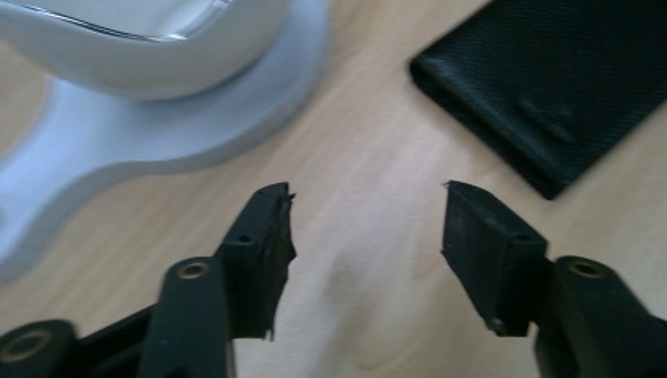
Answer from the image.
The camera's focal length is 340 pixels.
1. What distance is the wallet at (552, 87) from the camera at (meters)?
0.153 meters
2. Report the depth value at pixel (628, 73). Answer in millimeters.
153 millimeters
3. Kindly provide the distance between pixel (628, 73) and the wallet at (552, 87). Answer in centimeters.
3.4 centimeters
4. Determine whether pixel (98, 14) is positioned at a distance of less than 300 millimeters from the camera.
yes
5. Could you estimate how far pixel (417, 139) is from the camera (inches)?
6.7 inches
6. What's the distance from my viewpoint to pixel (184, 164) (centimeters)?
17.5 centimeters
